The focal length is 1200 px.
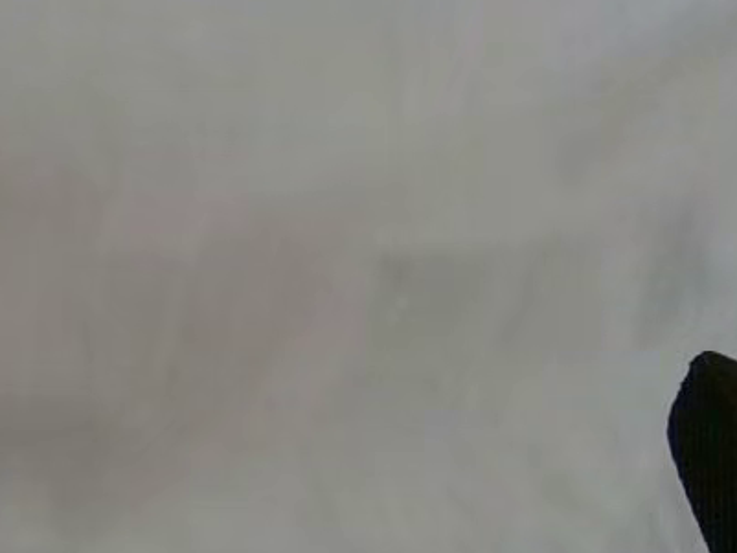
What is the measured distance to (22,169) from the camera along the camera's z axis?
0.263 m

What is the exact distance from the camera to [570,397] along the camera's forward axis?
0.866ft

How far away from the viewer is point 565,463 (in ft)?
0.875

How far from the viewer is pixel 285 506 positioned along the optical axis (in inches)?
11.33

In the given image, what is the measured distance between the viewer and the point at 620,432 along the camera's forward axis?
27.1 centimetres

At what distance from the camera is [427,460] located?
0.873 feet
